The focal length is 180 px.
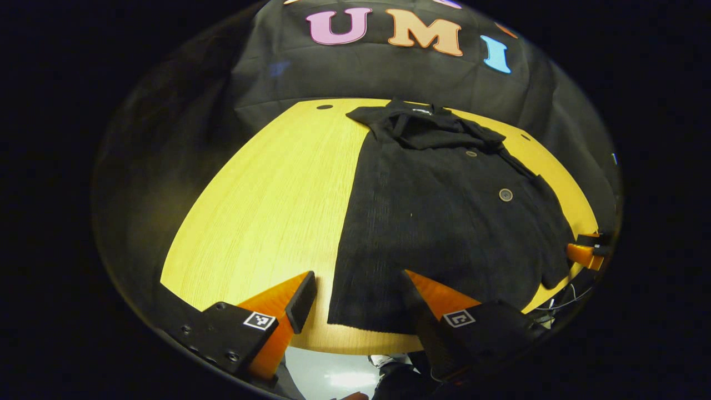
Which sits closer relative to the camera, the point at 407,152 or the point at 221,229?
the point at 221,229

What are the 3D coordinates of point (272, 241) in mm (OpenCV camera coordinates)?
(-84, 46, 160)

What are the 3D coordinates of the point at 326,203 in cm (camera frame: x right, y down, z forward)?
(-3.2, 0.2, 19.7)

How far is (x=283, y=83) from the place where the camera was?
60.8cm

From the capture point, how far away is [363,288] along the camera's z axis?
0.415 ft

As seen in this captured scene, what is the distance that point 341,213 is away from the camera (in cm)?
18.7

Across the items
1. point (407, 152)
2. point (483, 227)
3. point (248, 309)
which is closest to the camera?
point (248, 309)

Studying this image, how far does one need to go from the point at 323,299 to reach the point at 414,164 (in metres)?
0.223

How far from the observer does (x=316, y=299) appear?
125 millimetres

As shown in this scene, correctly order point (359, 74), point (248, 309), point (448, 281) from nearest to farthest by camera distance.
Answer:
1. point (248, 309)
2. point (448, 281)
3. point (359, 74)

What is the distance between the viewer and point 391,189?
0.672 feet

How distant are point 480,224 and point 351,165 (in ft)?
0.634

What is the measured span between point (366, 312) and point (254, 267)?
0.113 meters

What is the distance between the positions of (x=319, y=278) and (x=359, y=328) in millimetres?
60

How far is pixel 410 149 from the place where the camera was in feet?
0.877

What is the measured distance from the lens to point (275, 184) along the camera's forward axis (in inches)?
8.73

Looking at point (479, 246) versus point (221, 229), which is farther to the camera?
point (221, 229)

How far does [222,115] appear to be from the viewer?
1.728 feet

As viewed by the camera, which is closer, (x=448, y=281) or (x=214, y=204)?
(x=448, y=281)

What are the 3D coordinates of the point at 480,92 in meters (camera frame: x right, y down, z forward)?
(0.612, -0.608, 0.520)

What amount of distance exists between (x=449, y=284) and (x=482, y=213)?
108mm

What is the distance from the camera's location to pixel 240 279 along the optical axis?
0.128 metres

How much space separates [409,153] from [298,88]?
2.447 feet
